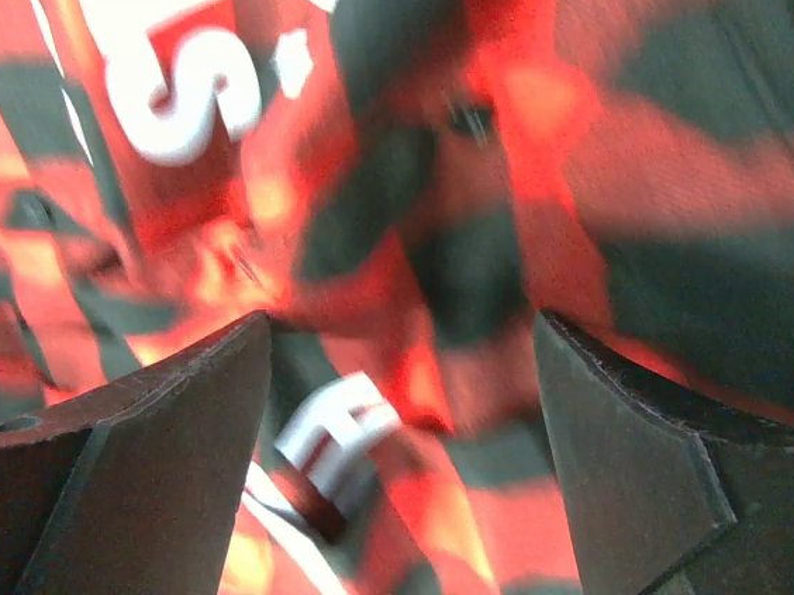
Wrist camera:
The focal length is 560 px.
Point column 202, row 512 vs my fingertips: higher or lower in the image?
Lower
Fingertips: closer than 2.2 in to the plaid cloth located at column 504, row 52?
No
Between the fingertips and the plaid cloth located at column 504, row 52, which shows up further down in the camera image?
The fingertips
